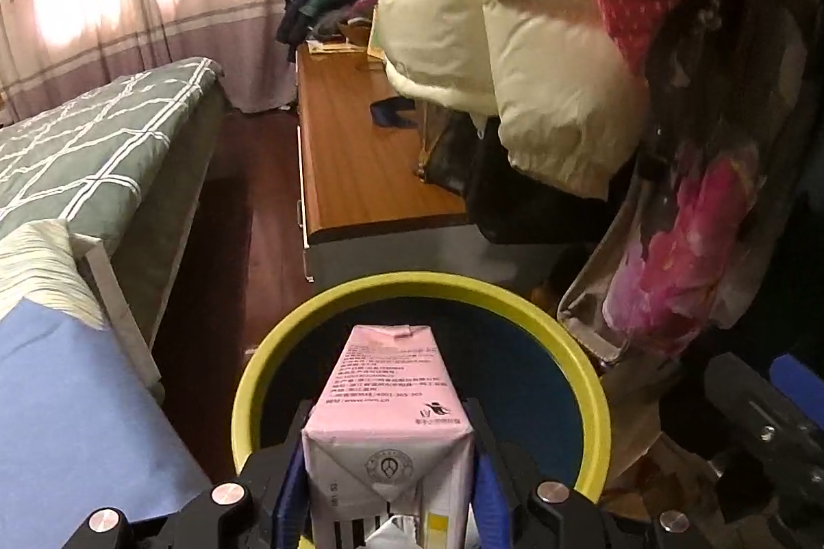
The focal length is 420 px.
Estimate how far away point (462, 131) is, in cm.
56.0
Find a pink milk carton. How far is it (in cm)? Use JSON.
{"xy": [388, 437], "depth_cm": 9.0}
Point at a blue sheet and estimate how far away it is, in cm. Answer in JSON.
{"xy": [38, 428], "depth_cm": 17.3}
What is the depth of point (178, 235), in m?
1.137
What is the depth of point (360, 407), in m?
0.100
